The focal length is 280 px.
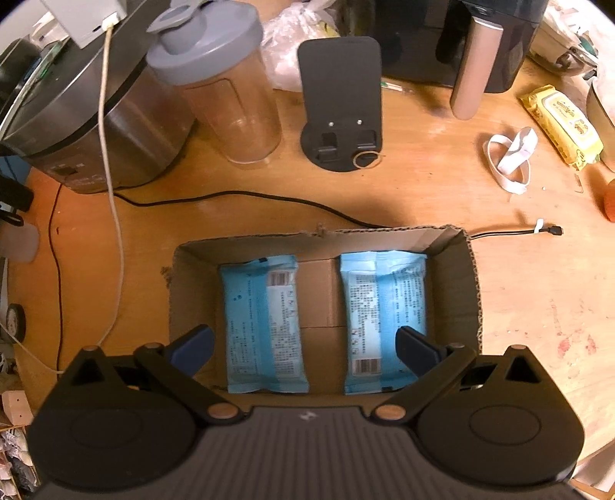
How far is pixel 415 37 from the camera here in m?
0.235

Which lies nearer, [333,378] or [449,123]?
[333,378]

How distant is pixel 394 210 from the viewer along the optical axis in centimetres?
27.9

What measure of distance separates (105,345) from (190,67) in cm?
32.4

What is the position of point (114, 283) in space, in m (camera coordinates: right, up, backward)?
(-0.239, -0.030, -0.299)

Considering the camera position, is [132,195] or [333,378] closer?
[333,378]

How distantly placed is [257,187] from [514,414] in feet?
0.979

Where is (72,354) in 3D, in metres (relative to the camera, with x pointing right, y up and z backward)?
(-0.329, -0.134, -0.286)

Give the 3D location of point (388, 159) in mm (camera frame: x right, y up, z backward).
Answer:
(91, 110, -292)

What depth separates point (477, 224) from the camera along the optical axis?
0.265m

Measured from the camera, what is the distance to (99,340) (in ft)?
0.928

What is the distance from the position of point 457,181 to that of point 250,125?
0.741ft

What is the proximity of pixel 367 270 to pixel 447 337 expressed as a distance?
0.094 m

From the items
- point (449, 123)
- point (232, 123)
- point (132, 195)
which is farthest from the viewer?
point (132, 195)

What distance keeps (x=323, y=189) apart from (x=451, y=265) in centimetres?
15.0

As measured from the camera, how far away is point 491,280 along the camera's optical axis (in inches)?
9.87

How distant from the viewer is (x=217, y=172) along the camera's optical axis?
0.313m

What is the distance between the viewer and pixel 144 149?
0.788 feet

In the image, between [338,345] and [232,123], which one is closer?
[232,123]

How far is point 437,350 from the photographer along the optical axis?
8.8 centimetres

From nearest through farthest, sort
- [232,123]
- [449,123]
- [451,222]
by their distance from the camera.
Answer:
1. [232,123]
2. [451,222]
3. [449,123]

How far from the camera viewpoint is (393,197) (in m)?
0.282

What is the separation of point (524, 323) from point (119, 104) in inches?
17.55
